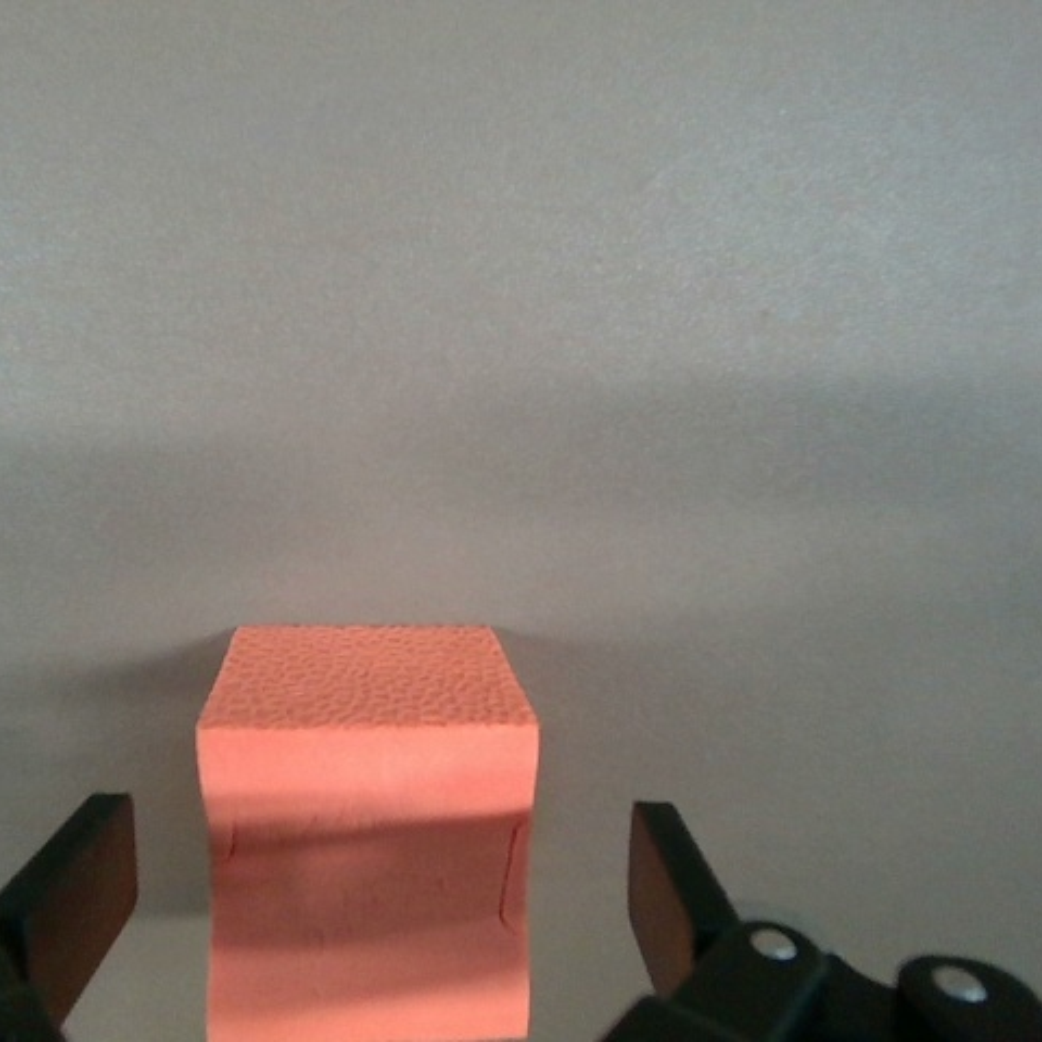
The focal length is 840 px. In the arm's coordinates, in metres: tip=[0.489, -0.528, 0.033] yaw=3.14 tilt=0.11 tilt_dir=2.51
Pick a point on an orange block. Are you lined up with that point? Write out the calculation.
Orange block: at (370, 750)
Spot straight below the gripper: (383, 848)
Error right in the image: about -0.002 m
Error up in the image: about 0.029 m
Image right, in the arm's axes = (cos(yaw), sin(yaw)) = (cos(3.14), sin(3.14)) = (-1.000, 0.002)
Image up, in the arm's axes = (-sin(yaw), cos(yaw)) = (-0.002, -1.000)
Move = error right * image right + error up * image up = -0.002 * (-1.000, 0.002) + 0.029 * (-0.002, -1.000) = (0.002, -0.029) m
Target = tip + move = (0.489, -0.528) + (0.002, -0.029) = (0.491, -0.557) m
Distance to move = sqrt(0.002^2 + (-0.029)^2) = 0.029 m
Lined up (within 0.02 m)? 0.029 >= 0.02, so no
